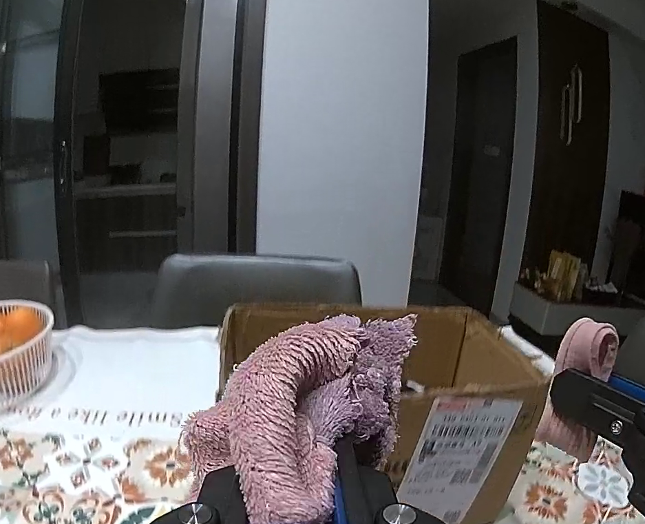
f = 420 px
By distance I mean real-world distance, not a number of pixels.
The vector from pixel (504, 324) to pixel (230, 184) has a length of 210 cm.
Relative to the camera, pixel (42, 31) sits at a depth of 124 cm.
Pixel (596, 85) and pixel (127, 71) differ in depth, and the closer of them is pixel (596, 85).
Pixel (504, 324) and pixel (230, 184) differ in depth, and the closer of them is pixel (230, 184).
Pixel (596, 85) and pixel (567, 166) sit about 69 cm from each other.
